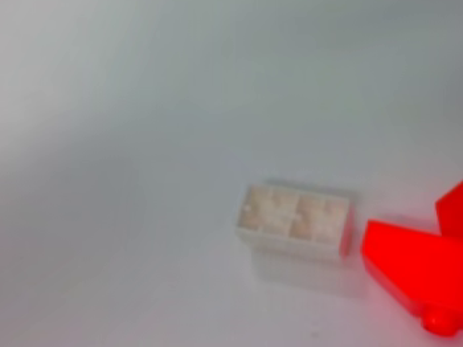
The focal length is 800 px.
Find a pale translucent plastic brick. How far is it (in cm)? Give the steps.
Location: (296, 223)
Endpoints: (239, 214), (351, 230)
Apparent size = √((351 − 239)² + (230 − 214)²) = 113 px
Physical size ≈ 3.2 cm
Distance = focal length × physical size ÷ apparent size = 800 × 3.2 ÷ 113 = 22.7 cm
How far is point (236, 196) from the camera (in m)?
0.246
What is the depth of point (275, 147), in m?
0.253
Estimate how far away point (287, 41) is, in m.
0.276
